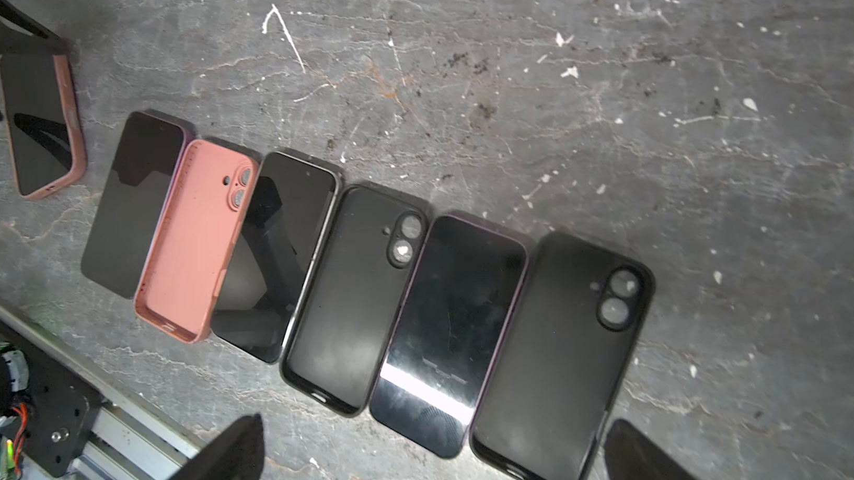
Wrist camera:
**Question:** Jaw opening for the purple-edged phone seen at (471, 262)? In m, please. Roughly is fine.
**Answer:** around 0.07 m

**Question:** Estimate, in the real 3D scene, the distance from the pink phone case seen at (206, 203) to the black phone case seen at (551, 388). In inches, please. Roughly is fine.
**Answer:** around 12 in

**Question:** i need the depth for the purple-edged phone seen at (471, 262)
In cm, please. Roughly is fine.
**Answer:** around 24 cm

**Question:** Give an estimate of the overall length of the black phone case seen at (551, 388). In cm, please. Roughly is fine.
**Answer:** around 15 cm

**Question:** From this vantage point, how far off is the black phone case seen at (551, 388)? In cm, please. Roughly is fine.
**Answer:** around 23 cm

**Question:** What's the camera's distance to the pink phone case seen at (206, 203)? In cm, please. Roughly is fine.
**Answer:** around 30 cm

